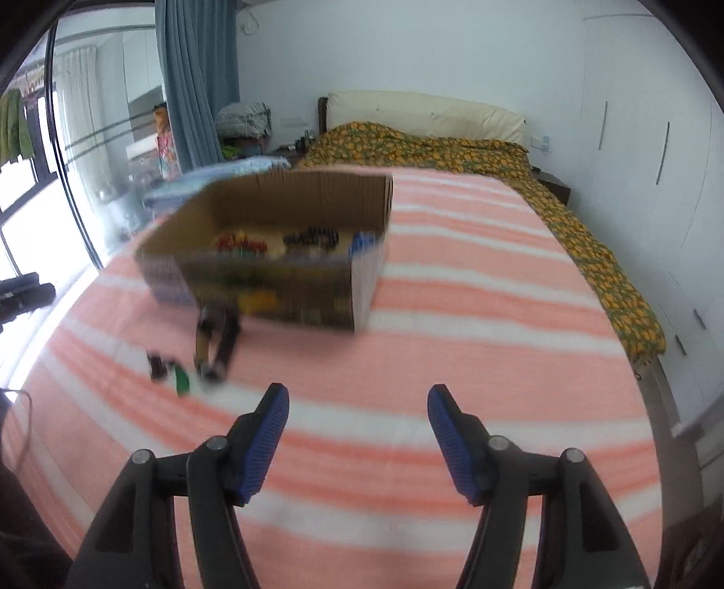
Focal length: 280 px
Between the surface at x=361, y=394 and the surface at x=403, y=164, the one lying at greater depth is the surface at x=403, y=164.
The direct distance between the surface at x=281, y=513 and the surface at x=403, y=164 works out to 187.8 cm.
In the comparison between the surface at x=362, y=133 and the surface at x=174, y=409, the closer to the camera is the surface at x=174, y=409.
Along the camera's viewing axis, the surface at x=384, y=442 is 18.5 cm out.
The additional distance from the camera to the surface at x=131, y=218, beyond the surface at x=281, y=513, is 187.2 cm.
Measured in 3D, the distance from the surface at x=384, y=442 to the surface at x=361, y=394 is 4.4 cm.
